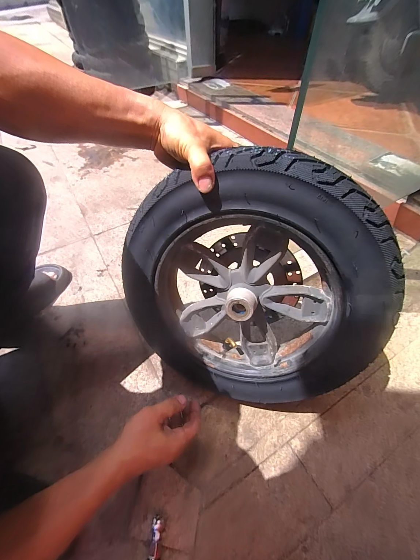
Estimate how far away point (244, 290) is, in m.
0.334
